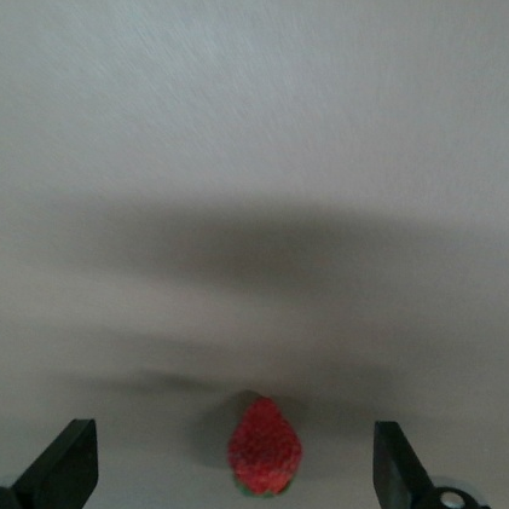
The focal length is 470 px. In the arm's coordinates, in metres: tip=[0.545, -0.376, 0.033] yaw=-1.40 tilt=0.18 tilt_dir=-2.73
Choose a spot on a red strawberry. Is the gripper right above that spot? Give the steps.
Red strawberry: at (264, 449)
Spot straight below the gripper: (238, 373)
Gap right in the image ≈ 0.009 m
Gap up in the image ≈ -0.022 m
Image right, in the arm's axes = (cos(yaw), sin(yaw)) = (cos(-1.40), sin(-1.40)) = (0.170, -0.985)
Image up, in the arm's axes = (-sin(yaw), cos(yaw)) = (0.985, 0.170)
Move = gap right × image right + gap up × image up = 0.009 × (0.170, -0.985) + (-0.022) × (0.985, 0.170) = (-0.020, -0.013) m
New position = tip + move = (0.545, -0.376) + (-0.020, -0.013) = (0.525, -0.389) m
Distance to move = √((-0.020)² + (-0.013)²) = 0.024 m
Lined up (within 0.02 m)? 0.024 ≥ 0.02, so no
